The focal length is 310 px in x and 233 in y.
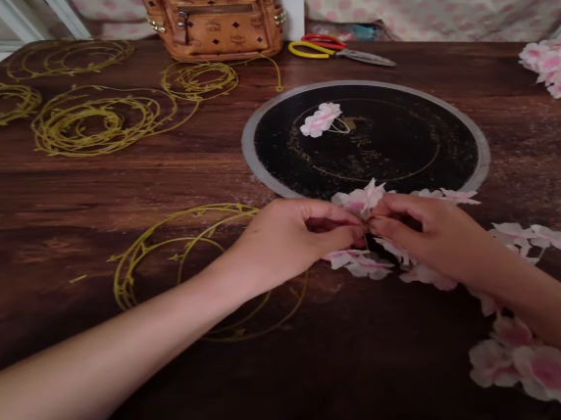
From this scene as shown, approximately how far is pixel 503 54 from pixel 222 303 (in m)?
0.701

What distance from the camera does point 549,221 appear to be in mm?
296

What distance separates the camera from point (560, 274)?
27.6 cm

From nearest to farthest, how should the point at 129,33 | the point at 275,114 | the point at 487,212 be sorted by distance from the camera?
the point at 487,212, the point at 275,114, the point at 129,33

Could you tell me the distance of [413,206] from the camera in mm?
243

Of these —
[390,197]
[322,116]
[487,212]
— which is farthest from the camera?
[322,116]

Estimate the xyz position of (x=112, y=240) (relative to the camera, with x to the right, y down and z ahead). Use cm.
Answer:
(-15.7, 3.3, 32.9)

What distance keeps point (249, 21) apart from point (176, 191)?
356 millimetres

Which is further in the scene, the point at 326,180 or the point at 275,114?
the point at 275,114

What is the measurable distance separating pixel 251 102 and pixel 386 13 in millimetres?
486

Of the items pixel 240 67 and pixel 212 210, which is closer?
pixel 212 210

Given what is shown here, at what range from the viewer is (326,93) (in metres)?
0.422

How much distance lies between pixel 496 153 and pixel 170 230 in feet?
1.291

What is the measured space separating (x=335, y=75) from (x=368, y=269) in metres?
0.398

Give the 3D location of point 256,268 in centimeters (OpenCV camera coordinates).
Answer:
(-1.4, 4.9, 22.5)

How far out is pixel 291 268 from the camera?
232mm

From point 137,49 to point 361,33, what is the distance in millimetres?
463

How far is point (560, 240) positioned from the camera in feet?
0.863

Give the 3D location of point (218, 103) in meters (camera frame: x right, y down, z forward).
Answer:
(-0.090, -0.203, 0.422)

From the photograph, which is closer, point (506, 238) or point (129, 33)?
point (506, 238)

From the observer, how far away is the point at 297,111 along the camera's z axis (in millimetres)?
405

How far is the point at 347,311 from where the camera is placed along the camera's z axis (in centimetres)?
27.8

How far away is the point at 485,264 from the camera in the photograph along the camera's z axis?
0.203 meters
